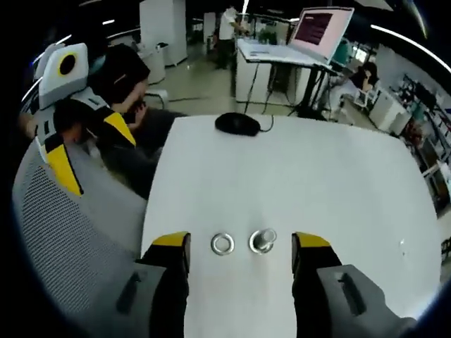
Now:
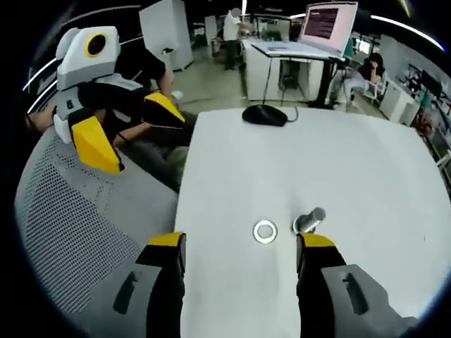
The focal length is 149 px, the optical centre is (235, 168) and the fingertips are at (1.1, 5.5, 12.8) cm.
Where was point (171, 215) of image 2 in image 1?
[140, 222]
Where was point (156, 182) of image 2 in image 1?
[126, 190]
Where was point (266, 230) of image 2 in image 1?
[223, 242]
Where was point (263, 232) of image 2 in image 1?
[221, 244]
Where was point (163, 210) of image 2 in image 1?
[133, 216]
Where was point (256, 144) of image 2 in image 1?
[225, 154]
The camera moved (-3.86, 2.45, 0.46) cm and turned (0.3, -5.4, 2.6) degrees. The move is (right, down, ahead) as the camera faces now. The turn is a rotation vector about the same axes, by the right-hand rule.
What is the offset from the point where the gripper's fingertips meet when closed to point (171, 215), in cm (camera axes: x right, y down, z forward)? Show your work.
In image 1: (140, 222)
Lens distortion: too large to triangulate
Depth by eye ~ 23.5 cm
Right of the camera ~ -11.2 cm
Down from the camera ~ 8.2 cm
From the fingertips = (right, down, depth) - fingertips = (-11.2, 8.2, 23.5) - (1.1, 5.5, 12.8) = (-12.3, 2.7, 10.7) cm
Would closing now pinch that exact spot? no
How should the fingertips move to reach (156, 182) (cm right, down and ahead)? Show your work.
In image 1: (126, 190)
Lens distortion: too large to triangulate
Depth by eye ~ 21.9 cm
Right of the camera ~ -12.9 cm
Down from the camera ~ 2.3 cm
From the fingertips = (right, down, depth) - fingertips = (-12.9, 2.3, 21.9) - (1.1, 5.5, 12.8) = (-14.0, -3.2, 9.1) cm
Would closing now pinch that exact spot? no
